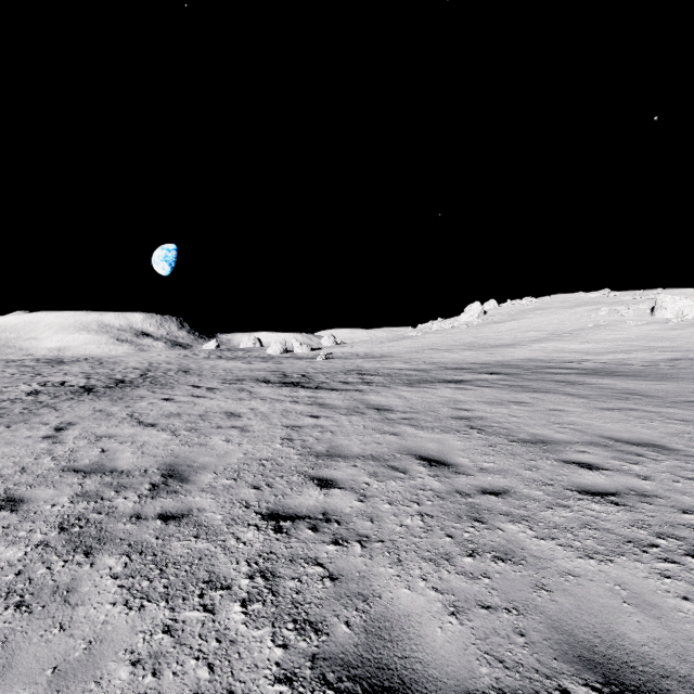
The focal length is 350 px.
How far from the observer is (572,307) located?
44594 mm

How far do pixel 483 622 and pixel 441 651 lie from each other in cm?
43

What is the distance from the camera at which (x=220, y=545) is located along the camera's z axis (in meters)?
3.57

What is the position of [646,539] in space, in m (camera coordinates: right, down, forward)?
(3.08, 1.97, 3.56)

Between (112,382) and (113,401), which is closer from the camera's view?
(113,401)

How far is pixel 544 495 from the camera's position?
4.56 meters

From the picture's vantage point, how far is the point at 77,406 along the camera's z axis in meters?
11.4

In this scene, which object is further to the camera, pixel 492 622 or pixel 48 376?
pixel 48 376

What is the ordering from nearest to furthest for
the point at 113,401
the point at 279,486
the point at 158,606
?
the point at 158,606 < the point at 279,486 < the point at 113,401

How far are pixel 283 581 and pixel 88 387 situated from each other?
1770 centimetres

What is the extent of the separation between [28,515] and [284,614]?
375 centimetres

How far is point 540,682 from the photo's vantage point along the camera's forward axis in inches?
83.6

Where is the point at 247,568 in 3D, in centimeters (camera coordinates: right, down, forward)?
(-92, 205, 321)

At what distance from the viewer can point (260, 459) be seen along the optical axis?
606 centimetres

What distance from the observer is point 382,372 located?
1995cm

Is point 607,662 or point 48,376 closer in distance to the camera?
point 607,662

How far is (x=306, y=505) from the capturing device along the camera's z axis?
437 cm

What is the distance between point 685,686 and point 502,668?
3.45ft

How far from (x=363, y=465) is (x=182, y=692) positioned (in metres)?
3.81

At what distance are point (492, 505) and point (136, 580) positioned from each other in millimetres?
3872

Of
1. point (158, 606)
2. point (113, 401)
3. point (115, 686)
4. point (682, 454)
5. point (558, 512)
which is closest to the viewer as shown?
point (115, 686)

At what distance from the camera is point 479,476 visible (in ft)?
17.0

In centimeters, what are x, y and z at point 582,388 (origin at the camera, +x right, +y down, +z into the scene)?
(834, 148, 1227)
